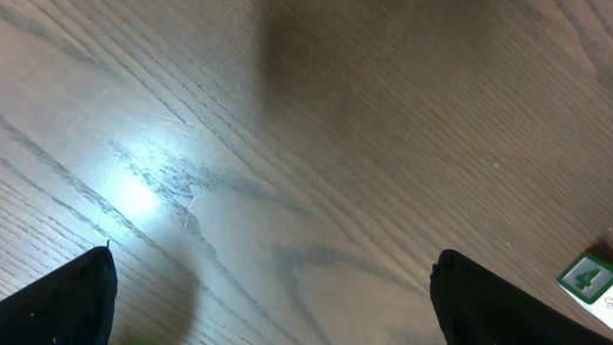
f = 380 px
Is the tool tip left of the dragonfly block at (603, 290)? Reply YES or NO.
YES
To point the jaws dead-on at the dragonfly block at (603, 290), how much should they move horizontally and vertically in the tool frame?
Right: 8.3 inches, then down: 4.8 inches.
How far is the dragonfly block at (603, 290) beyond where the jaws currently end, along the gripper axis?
Roughly 4.0 inches.
